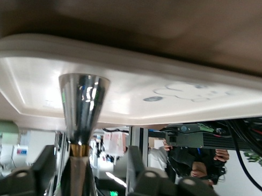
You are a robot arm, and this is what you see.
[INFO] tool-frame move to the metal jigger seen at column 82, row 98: left 3mm / up 57mm / back 30mm
